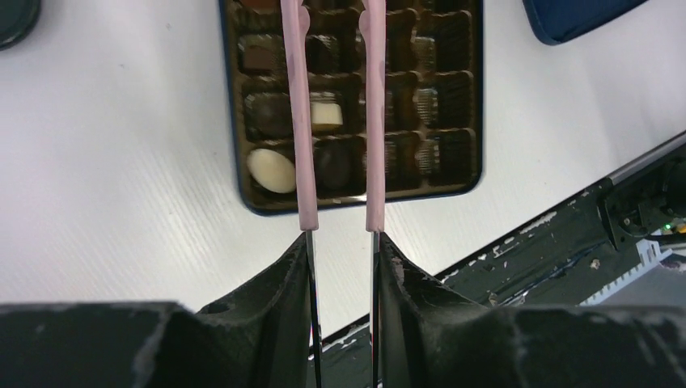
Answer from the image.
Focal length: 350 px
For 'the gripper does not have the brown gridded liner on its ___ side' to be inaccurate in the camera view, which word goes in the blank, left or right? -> right
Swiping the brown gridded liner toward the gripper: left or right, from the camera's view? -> left
